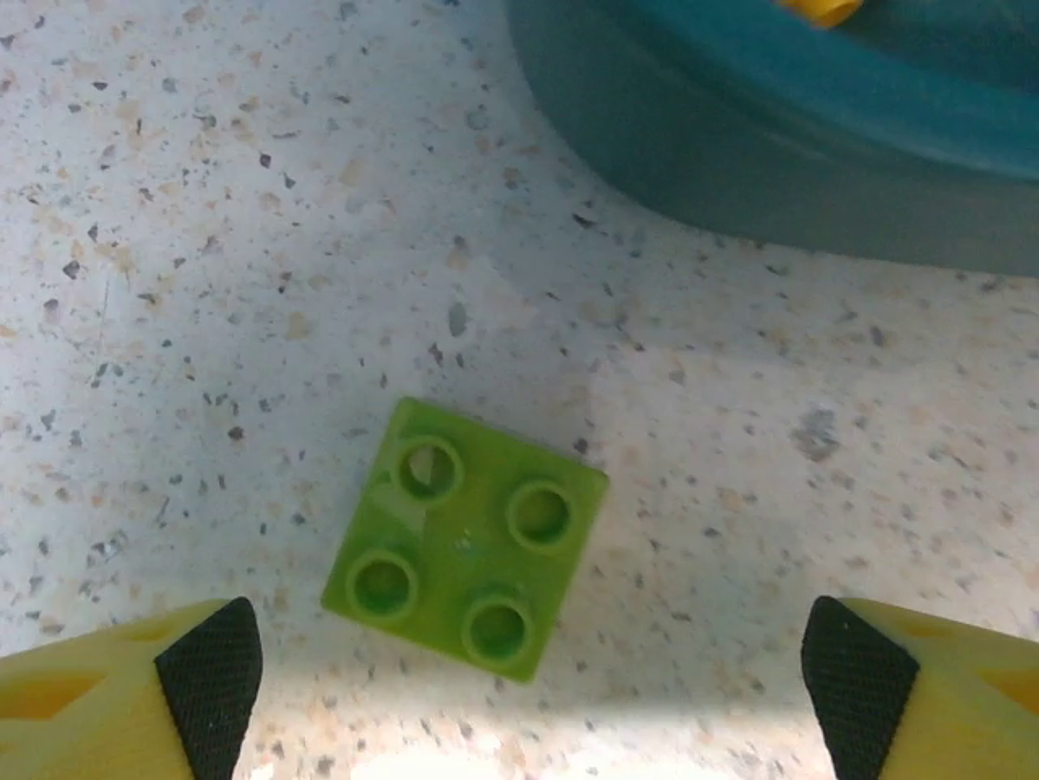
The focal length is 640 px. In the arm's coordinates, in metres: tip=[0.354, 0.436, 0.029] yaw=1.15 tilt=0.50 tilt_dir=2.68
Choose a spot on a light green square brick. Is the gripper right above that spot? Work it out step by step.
Light green square brick: pixel (466, 537)
Going straight down, the gripper lands at: (531, 632)
Offset right in the image ~ -0.009 m
Offset up in the image ~ 0.016 m
Image right, in the arm's axes = (cos(yaw), sin(yaw)) = (cos(1.15), sin(1.15)) = (0.408, 0.913)
Image up, in the arm's axes = (-sin(yaw), cos(yaw)) = (-0.913, 0.408)
Move = offset right * image right + offset up * image up = -0.009 * (0.408, 0.913) + 0.016 * (-0.913, 0.408) = (-0.018, -0.002) m
Target = tip + move = (0.354, 0.436) + (-0.018, -0.002) = (0.336, 0.434) m
Length of the move = sqrt((-0.018)**2 + (-0.002)**2) = 0.018 m
Lined up (within 0.02 m)? 0.018 < 0.02, so yes
